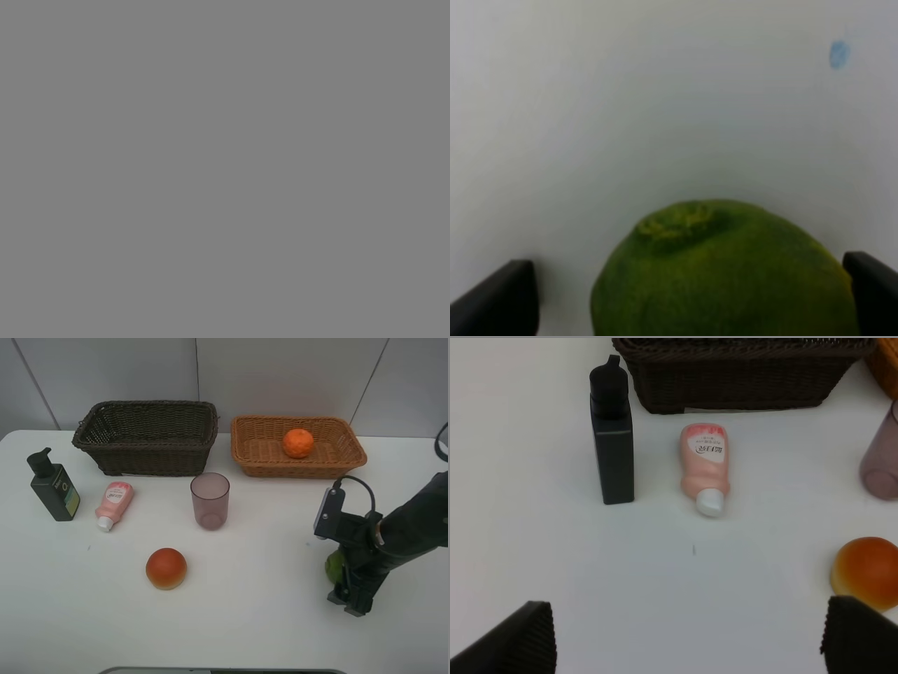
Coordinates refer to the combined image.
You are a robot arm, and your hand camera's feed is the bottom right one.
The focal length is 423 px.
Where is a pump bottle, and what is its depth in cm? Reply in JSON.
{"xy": [612, 442], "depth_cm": 37.4}
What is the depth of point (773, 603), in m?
0.40
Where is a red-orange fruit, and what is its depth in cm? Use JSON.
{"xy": [866, 561], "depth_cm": 36.6}
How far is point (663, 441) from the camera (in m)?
0.51
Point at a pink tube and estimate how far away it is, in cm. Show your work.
Position in the image: (706, 467)
Opposite edges: (683, 471), (728, 469)
Apparent size = √((728 − 683)² + (471 − 469)²) = 45 px
Actual size ≈ 4.8 cm
Depth = focal length × actual size ÷ apparent size = 423 × 4.8 ÷ 45 = 45.1 cm
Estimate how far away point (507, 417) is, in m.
0.51
